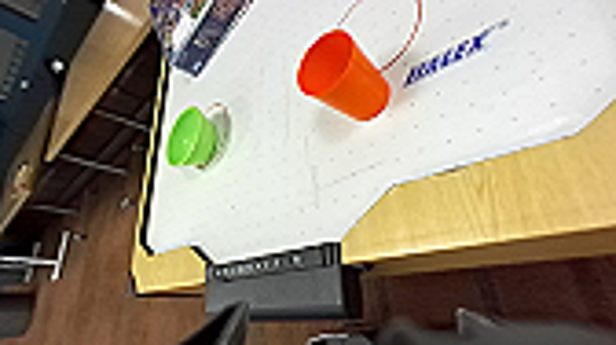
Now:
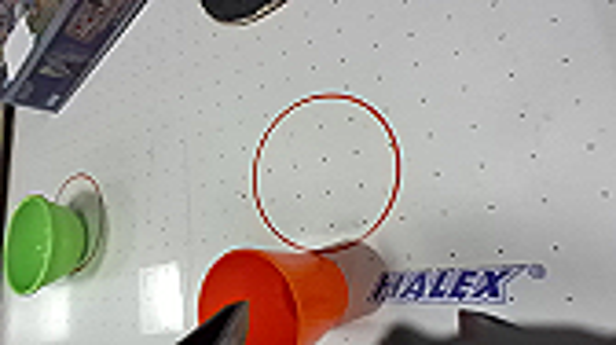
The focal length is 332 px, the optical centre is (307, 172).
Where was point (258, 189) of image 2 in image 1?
hidden
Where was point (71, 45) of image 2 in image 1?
[213, 23]
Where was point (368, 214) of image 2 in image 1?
[402, 43]
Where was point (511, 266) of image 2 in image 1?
[488, 27]
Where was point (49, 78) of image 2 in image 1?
[197, 49]
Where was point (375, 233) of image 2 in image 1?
[407, 50]
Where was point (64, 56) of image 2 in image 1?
[208, 31]
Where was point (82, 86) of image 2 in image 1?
[216, 55]
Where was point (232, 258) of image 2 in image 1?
[317, 50]
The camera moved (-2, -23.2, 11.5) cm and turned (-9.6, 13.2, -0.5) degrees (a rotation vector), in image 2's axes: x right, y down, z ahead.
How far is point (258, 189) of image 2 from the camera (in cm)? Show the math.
In image 1: hidden, so can't triangulate
Depth ~ 28.7 cm
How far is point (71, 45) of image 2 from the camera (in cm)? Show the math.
In image 1: (213, 23)
Lens distortion: small
Without the rotation = (213, 23) rotated by (9.6, -13.2, 0.5) degrees = (109, -73)
Shift in y = -73 - 45 = -118 px
Pixels from centre = -73 - 172 = -245 px
Depth = (focal length * move down - pixels from centre * move ahead) / shift = (332 * (-23.2) - (-245) * 11.5) / (-118) = (-7702.4 - (-2817.5)) / (-118) = -4884.9 / (-118) = 41.4 cm
